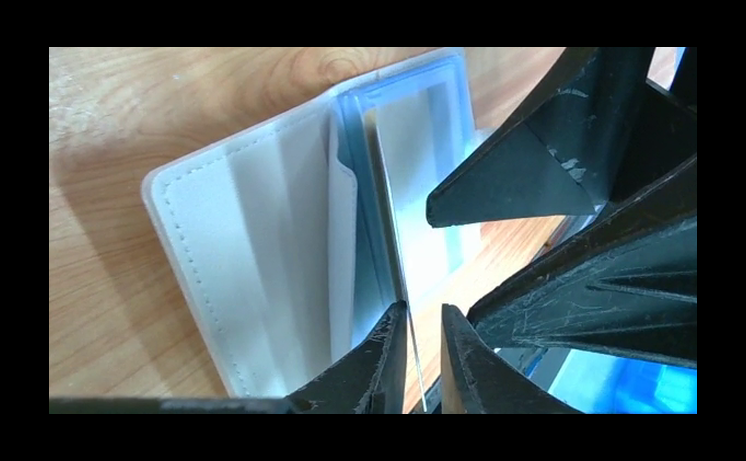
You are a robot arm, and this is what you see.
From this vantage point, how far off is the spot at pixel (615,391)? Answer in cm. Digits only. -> 66.0
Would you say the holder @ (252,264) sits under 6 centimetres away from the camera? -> no
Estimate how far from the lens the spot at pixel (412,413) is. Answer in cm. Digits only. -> 24.4
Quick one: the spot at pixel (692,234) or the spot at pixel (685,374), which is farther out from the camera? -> spot at pixel (685,374)
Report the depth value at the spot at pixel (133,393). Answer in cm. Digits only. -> 13.1
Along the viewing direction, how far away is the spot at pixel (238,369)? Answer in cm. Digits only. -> 14.9
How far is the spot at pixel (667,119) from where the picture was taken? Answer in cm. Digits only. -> 14.7
